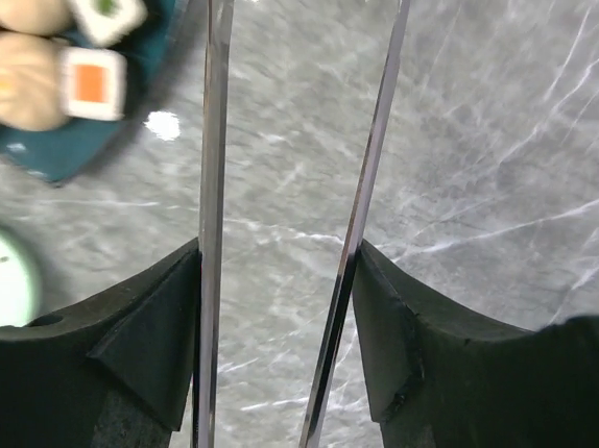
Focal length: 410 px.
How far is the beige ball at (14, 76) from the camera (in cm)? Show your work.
True span ≈ 5.6 cm
Opposite edges: (7, 33), (23, 129)
Span in the image = √((23 − 7)² + (129 − 33)²) = 97 px
Distance = focal length × true span ÷ span in the image = 410 × 5.6 ÷ 97 = 23.7 cm
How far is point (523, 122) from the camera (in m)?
0.262
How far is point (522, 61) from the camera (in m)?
0.251
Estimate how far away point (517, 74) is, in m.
0.253
